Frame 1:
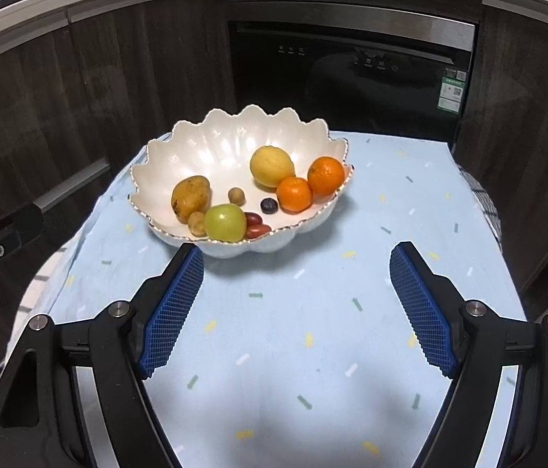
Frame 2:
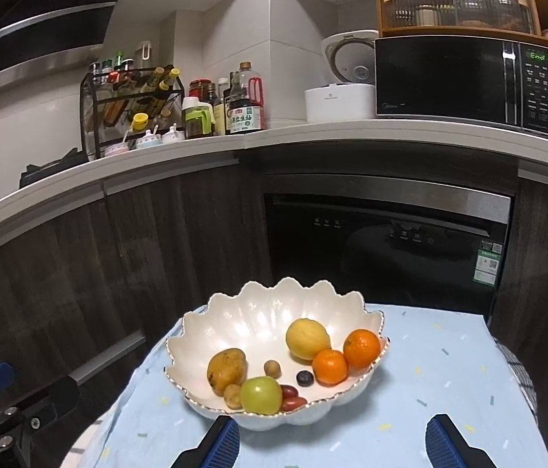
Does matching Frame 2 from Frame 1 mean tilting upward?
yes

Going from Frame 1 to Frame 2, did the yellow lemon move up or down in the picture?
down

